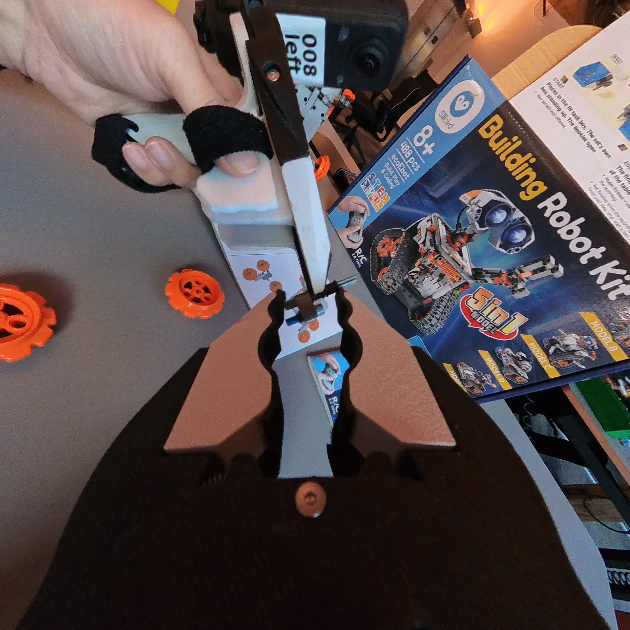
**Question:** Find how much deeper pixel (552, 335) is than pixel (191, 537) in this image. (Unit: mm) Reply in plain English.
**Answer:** The distance from the camera to pixel (552, 335) minus the distance to pixel (191, 537) comes out to 205 mm.

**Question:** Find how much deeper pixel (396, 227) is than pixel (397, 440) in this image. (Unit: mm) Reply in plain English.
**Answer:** The distance from the camera to pixel (396, 227) minus the distance to pixel (397, 440) comes out to 270 mm.

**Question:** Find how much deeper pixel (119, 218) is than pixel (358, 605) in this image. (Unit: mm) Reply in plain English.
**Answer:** The distance from the camera to pixel (119, 218) minus the distance to pixel (358, 605) comes out to 153 mm.

